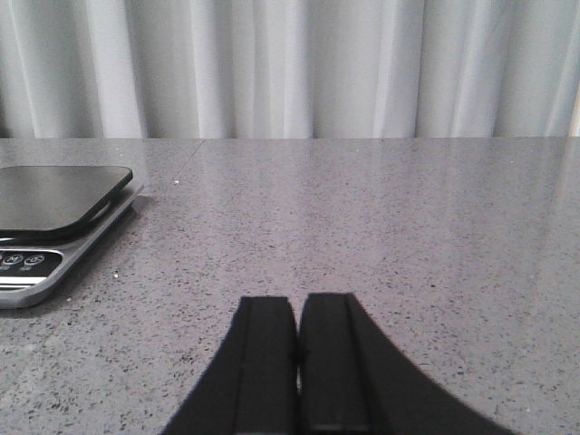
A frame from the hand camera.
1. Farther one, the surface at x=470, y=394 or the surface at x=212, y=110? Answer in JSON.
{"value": "surface at x=212, y=110"}
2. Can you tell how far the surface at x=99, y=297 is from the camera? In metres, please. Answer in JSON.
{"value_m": 0.30}
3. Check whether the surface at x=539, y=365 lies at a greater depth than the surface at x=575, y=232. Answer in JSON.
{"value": false}
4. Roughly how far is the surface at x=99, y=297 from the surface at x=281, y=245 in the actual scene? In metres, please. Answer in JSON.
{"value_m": 0.14}
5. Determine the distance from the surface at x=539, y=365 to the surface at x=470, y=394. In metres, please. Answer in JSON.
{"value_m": 0.05}
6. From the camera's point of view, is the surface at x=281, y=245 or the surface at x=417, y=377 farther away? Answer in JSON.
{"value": "surface at x=281, y=245"}
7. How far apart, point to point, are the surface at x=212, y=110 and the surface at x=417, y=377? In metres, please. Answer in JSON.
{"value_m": 0.67}
